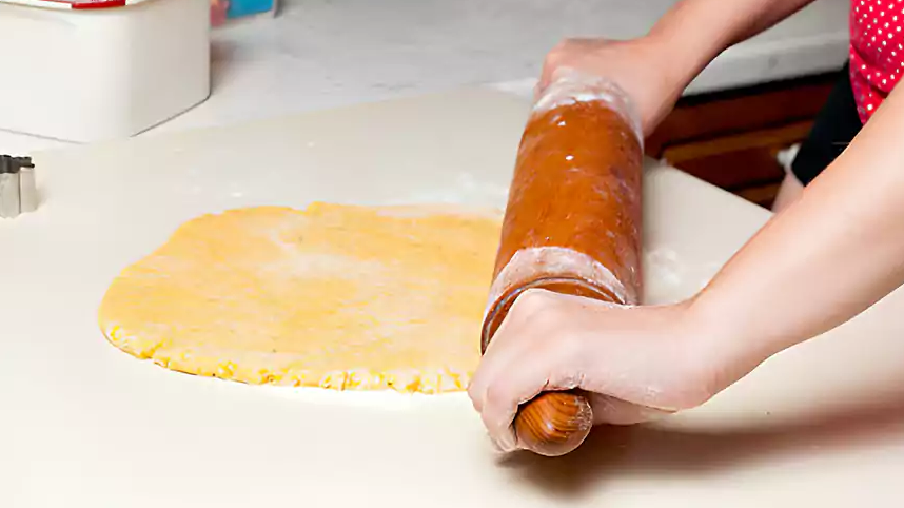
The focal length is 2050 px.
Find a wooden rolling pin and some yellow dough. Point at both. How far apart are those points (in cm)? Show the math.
Wooden rolling pin: at (569, 228), depth ~ 105.9 cm
Yellow dough: at (314, 298), depth ~ 112.1 cm
Gap across the image ~ 14.3 cm
Depth gap = 112.1 - 105.9 = 6.2 cm
Total distance = sqrt(gap across the image**2 + depth gap**2) = sqrt(14.3**2 + 6.2**2) = 15.6 cm
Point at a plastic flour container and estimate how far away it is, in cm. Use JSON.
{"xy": [71, 30], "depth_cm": 130.7}
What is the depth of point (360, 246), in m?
1.179
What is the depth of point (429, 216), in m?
1.228
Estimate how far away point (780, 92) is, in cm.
158.7
